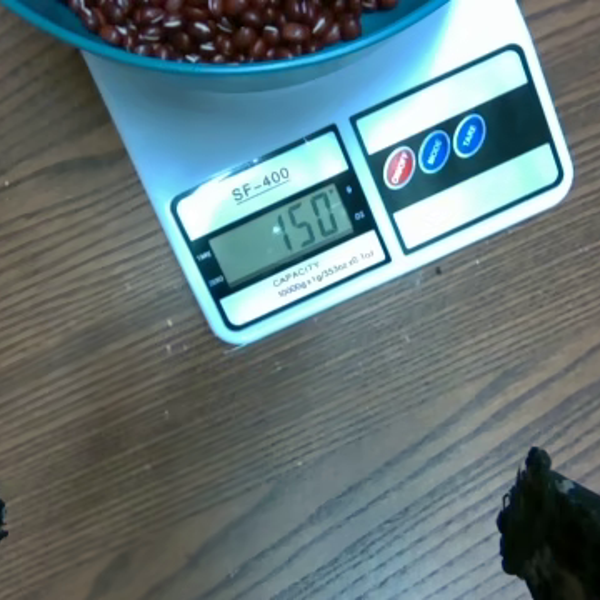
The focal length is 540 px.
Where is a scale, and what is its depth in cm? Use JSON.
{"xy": [325, 180], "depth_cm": 20.3}
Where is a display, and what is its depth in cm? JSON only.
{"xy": [292, 230], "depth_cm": 20.5}
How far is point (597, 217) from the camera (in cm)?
22.2
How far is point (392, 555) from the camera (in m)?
0.230
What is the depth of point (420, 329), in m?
0.225
